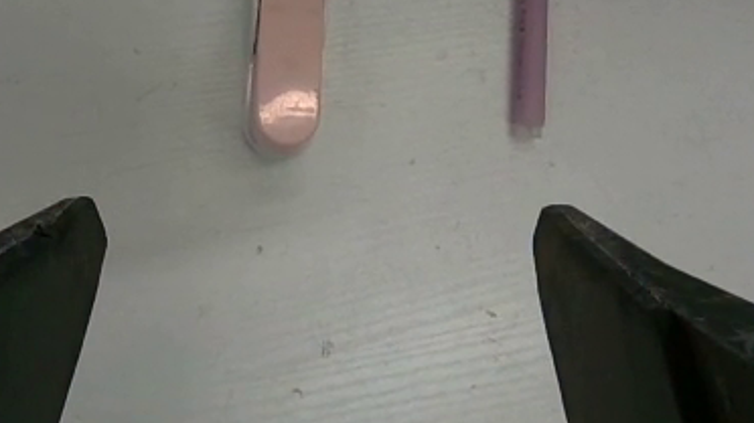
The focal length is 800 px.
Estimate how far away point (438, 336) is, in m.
0.310
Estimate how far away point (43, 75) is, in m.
0.292
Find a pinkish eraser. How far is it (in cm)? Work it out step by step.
Location: (284, 94)
Edge pixels: (253, 65), (321, 68)
Apparent span = √((321 - 253)² + (68 - 65)²) = 68 px
True span ≈ 2.3 cm
Depth = focal length · true span / apparent span = 800 · 2.3 / 68 = 27.1 cm
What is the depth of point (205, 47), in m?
0.302
